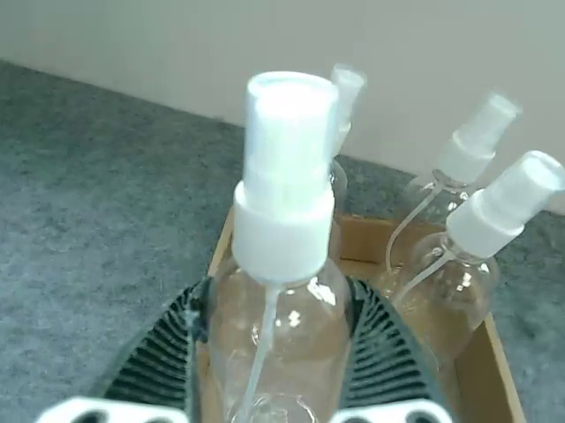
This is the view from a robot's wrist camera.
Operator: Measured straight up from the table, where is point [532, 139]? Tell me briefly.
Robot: It's 5.7 centimeters up.
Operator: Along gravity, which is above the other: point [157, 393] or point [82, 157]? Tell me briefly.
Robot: Point [157, 393] is higher.
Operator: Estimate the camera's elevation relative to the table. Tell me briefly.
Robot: It's 21.6 centimeters up.
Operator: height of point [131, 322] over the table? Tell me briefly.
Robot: Its height is 0.0 centimeters.
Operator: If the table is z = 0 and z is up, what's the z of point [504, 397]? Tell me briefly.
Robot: It's 4.2 centimeters up.
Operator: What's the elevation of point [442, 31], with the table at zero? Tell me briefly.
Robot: Its height is 12.3 centimeters.
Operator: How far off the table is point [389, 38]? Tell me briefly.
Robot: Its height is 11.1 centimeters.
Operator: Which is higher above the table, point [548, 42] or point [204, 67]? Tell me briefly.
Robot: It's point [548, 42].
